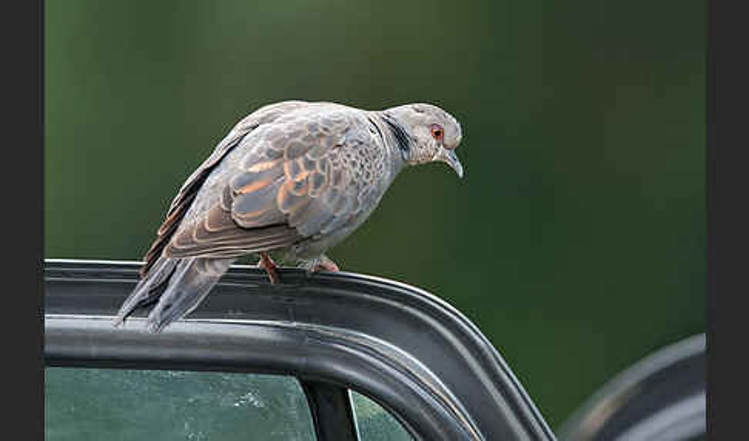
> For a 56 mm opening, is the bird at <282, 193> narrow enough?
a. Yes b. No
b. No
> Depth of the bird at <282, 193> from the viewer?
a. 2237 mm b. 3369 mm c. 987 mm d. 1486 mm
c. 987 mm
